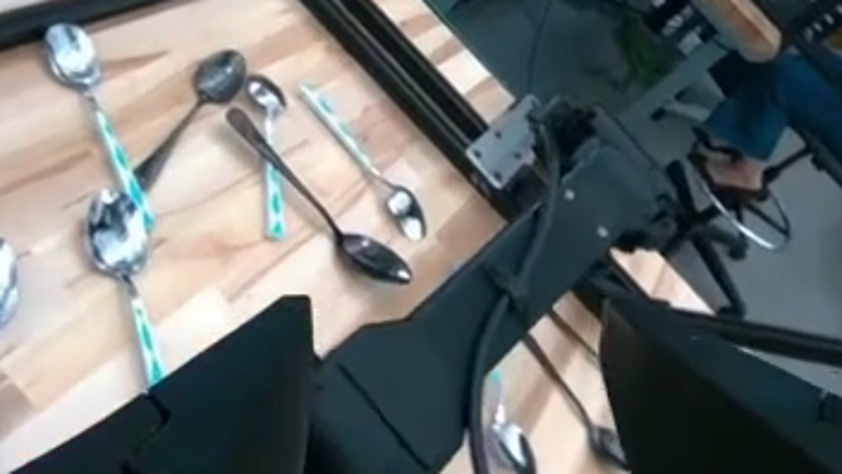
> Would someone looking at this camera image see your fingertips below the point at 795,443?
No.
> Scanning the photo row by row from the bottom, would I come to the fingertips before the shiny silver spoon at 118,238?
Yes.
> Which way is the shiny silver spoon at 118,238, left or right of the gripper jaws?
Left for the shiny silver spoon at 118,238.
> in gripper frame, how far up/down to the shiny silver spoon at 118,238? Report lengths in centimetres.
Move the gripper 14.5 cm down.
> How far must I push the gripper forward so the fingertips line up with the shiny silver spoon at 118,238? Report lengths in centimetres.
Something like 37.3 cm.
